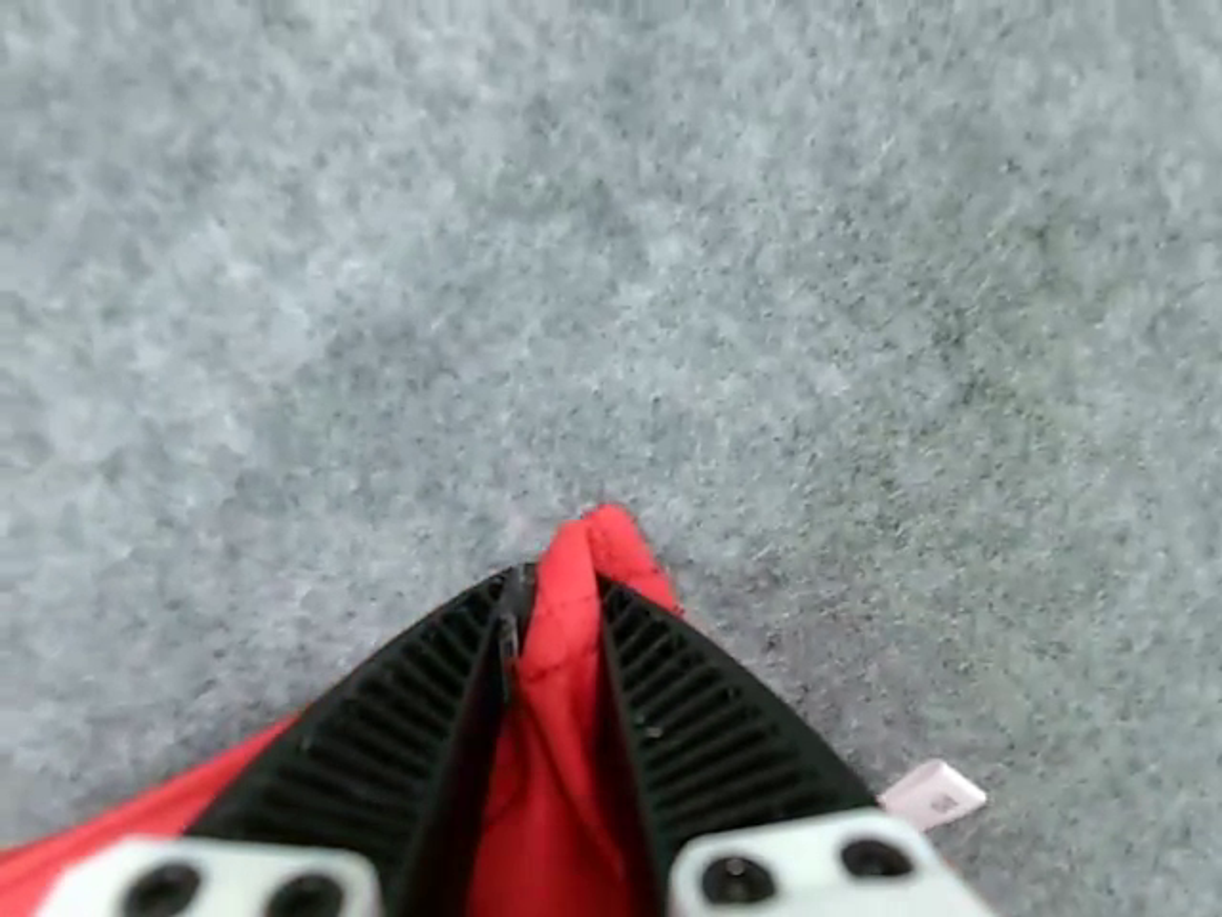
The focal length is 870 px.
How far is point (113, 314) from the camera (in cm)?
11.8
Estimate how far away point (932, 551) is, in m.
0.15
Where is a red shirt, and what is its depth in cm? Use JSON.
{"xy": [575, 572], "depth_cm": 12.7}
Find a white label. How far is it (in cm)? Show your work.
Location: (928, 793)
Endpoints: (916, 766), (944, 822)
Size in the image = √((944 - 916)² + (822 - 766)²) = 63 px
True size ≈ 1.0 cm
Depth = focal length × true size / size in the image = 870 × 1.0 / 63 = 13.8 cm
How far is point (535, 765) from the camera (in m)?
0.12
